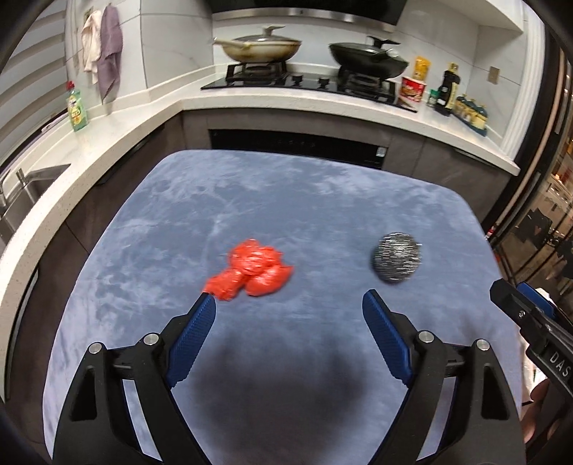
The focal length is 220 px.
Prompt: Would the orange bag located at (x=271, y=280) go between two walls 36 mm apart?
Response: Yep.

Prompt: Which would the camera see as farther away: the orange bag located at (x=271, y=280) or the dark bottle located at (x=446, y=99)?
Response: The dark bottle.

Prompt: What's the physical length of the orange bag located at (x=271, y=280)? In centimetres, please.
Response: 5.3 cm.

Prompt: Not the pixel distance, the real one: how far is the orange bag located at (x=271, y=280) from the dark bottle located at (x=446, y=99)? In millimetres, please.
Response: 1029 mm.

